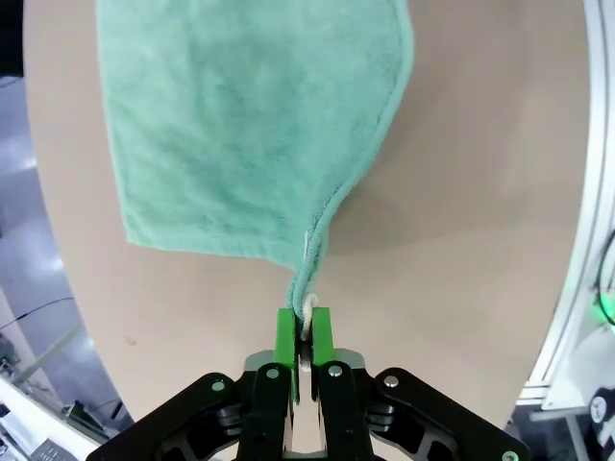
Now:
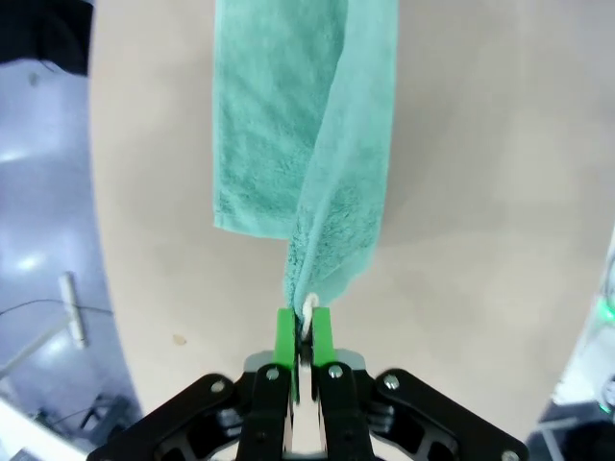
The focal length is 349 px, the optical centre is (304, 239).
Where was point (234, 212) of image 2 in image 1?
[139, 229]
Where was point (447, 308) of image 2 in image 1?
[352, 320]
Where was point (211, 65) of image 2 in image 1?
[102, 97]
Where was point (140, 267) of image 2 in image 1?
[88, 278]
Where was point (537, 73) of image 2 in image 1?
[429, 36]
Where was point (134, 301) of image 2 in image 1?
[90, 306]
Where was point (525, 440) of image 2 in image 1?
hidden
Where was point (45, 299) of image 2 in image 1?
[70, 297]
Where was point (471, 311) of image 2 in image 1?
[381, 324]
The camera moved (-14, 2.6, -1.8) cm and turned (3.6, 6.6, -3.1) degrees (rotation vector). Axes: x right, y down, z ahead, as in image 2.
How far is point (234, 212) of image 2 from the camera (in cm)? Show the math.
In image 1: (139, 229)
Lens distortion: too large to triangulate
Estimated depth ≈ 32.9 cm
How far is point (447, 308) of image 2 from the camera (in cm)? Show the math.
In image 1: (352, 320)
Lens distortion: too large to triangulate
Estimated depth ≈ 32.8 cm
